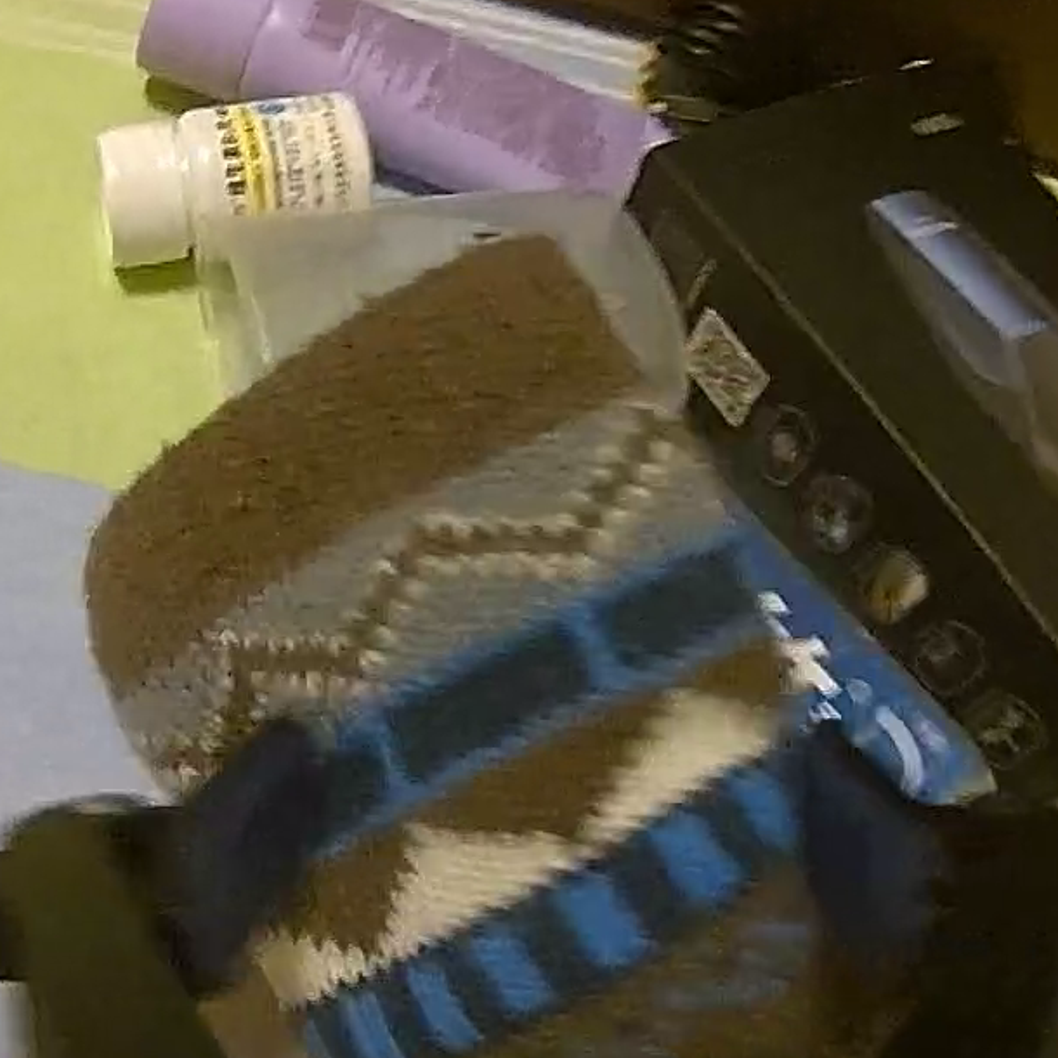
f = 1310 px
Ignoring how they appear in the image, which is smaller: the box at (935, 385) or the small white bottle?
the small white bottle
Relative to the box at (935, 385), is the small white bottle on the left or the right in the image?
left
In the camera's frame, what displacement brings the purple tube at (463, 118) to where the box at (935, 385) is? Give left/right, up/down and forward/back. Report lengths in centimeters.
right by 7.3 cm, down by 4.8 cm and back by 3.4 cm
